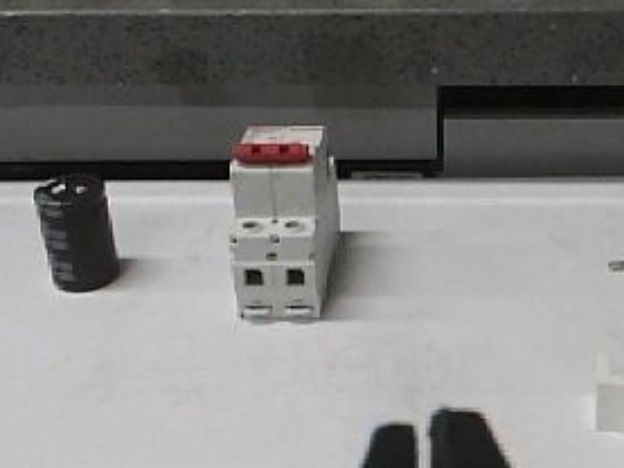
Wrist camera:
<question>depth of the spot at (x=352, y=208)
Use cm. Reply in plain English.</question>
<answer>In camera coordinates, the spot at (x=352, y=208) has a depth of 56.4 centimeters.</answer>
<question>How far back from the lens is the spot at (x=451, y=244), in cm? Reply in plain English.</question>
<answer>Relative to the camera, the spot at (x=451, y=244) sits at a depth of 52.4 centimeters.</answer>
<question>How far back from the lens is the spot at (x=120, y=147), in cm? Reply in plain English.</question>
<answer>The spot at (x=120, y=147) appears at a camera distance of 61.2 centimeters.</answer>
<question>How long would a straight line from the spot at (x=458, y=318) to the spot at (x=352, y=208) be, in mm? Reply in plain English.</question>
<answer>The vector from the spot at (x=458, y=318) to the spot at (x=352, y=208) has a length of 115 millimeters.</answer>
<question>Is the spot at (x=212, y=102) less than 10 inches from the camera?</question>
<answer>no</answer>
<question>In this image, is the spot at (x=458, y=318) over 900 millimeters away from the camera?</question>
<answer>no</answer>
